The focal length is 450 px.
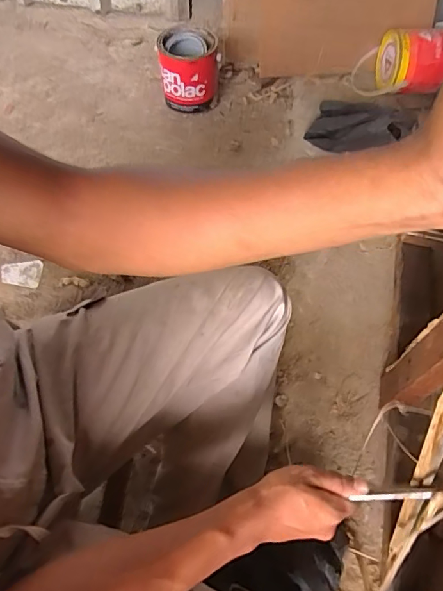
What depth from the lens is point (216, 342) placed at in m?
0.587

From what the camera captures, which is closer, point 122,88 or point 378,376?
point 378,376

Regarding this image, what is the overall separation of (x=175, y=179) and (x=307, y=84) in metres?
1.127

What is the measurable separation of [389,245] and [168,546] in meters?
0.759

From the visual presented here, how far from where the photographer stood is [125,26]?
4.652 ft

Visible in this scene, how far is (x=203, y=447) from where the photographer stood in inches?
24.22

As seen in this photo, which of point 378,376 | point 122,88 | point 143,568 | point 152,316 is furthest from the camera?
point 122,88

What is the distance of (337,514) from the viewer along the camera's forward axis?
450 millimetres

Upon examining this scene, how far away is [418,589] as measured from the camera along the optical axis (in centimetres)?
63.4

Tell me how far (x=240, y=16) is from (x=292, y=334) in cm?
96.1

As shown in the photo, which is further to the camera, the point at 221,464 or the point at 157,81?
the point at 157,81

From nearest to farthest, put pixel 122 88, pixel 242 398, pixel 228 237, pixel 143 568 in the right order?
pixel 228 237, pixel 143 568, pixel 242 398, pixel 122 88

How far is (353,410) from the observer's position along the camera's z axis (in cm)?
78.0

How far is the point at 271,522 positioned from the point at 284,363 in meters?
0.414

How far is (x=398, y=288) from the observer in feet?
2.960

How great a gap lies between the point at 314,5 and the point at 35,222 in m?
1.196

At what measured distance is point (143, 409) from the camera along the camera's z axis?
1.746 ft

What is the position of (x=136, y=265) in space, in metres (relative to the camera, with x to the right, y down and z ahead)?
(-0.062, -0.022, 0.327)

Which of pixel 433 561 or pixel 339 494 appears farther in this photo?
pixel 433 561

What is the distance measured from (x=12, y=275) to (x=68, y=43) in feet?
2.748

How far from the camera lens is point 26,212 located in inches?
12.03

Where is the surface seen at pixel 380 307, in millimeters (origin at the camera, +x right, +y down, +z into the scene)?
(315, 25, 885)

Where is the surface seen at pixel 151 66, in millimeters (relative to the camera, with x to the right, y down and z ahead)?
(-204, -663, 1300)
